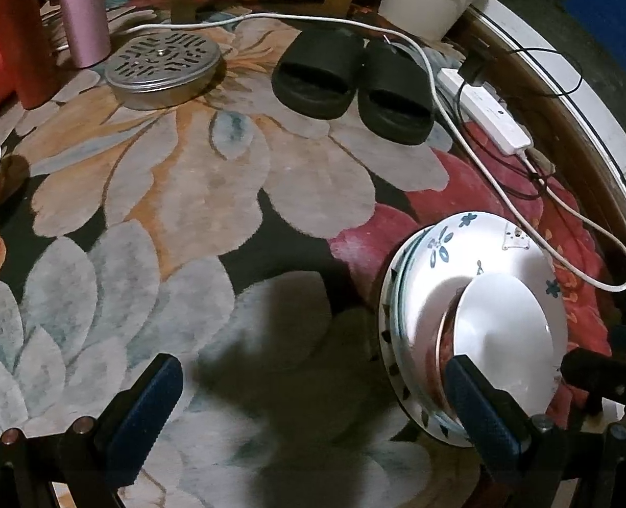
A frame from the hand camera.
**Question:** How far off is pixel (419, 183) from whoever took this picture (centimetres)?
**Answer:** 32.4 cm

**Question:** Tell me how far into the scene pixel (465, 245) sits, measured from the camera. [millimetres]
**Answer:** 252 mm

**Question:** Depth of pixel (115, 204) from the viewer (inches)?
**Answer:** 9.2 in

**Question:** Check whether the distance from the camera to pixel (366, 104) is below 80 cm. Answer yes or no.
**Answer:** Yes

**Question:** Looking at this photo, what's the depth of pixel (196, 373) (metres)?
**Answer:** 0.199 m

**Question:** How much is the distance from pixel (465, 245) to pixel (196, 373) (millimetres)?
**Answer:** 239 mm

